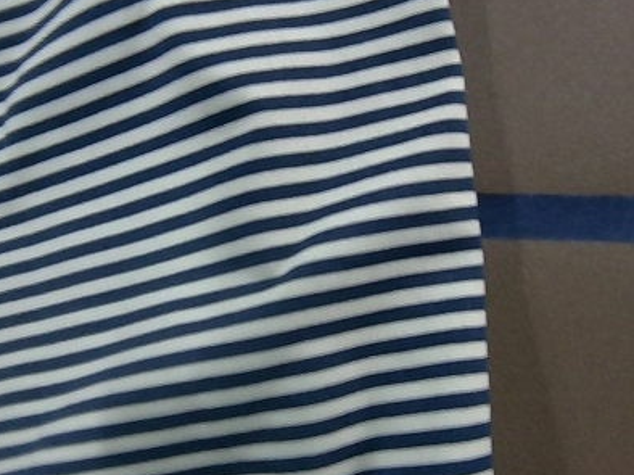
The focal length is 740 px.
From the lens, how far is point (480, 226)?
162mm

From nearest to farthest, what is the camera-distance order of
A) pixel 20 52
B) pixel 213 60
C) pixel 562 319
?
1. pixel 562 319
2. pixel 213 60
3. pixel 20 52

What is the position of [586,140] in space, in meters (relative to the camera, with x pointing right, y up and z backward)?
(0.058, 0.021, -0.156)

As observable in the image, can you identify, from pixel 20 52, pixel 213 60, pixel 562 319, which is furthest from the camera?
pixel 20 52

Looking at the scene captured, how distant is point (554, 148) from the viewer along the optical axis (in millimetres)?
158

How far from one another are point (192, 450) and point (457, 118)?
0.311ft

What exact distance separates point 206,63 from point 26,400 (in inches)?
3.67

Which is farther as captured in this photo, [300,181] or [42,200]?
[42,200]

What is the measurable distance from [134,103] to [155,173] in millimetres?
18

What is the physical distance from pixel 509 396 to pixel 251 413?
0.185 feet

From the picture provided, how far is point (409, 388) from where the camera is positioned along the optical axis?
0.512ft

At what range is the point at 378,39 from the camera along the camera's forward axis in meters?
0.170

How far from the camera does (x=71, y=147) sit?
19.2 centimetres

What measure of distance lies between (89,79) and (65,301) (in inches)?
2.17

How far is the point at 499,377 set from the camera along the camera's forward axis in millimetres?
159

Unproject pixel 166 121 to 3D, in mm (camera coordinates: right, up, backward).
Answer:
(-36, 28, -182)

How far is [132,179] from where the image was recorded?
0.615ft

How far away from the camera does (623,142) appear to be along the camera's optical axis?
0.502 ft

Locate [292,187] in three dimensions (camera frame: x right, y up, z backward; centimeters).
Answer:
(-0.6, 1.1, -17.1)

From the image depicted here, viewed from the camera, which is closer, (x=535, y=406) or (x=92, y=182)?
(x=535, y=406)

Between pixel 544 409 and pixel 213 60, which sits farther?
pixel 213 60

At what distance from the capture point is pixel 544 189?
15.8 centimetres
